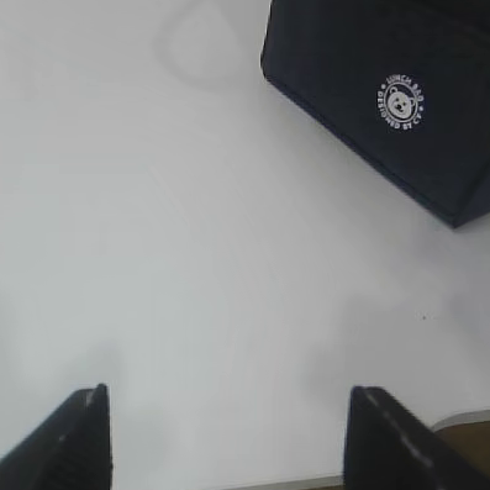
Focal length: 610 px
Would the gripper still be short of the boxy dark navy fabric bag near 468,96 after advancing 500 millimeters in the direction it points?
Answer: Nope
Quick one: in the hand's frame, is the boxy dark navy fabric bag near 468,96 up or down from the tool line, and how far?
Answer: 43 millimeters up
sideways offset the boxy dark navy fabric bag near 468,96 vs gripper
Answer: 127 millimeters to the right
